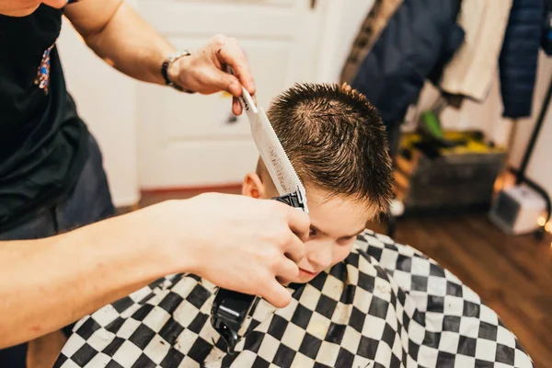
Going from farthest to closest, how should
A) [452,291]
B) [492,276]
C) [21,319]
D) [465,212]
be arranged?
[465,212]
[492,276]
[452,291]
[21,319]

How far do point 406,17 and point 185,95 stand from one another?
1.23 metres

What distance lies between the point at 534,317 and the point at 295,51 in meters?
1.85

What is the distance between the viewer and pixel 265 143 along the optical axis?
0.80 meters

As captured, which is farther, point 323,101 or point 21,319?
point 323,101

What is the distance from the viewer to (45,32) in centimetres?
89

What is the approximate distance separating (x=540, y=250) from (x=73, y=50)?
273cm

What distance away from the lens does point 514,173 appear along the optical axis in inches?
124

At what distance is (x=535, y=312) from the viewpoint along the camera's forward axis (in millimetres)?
2217

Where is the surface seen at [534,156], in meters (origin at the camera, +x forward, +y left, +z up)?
(3.02, -1.71, 0.18)

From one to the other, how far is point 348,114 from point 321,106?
0.06 meters

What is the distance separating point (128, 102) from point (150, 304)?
1502mm

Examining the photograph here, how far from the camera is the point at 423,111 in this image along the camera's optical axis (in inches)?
115

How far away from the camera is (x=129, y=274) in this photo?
549 mm

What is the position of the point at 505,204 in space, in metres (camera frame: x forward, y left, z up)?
(2.79, -1.41, -0.13)

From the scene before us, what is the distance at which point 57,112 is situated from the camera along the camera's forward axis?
40.1 inches

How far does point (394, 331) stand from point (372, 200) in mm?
322

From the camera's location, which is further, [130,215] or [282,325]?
[282,325]

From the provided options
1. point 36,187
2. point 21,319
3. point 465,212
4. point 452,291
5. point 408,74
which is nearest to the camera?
point 21,319

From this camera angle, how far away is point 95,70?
7.11 feet

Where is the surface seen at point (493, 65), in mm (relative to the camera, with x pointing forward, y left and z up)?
(2100, -1004, 545)

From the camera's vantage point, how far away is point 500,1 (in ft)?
6.51

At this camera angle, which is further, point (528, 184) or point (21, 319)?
point (528, 184)
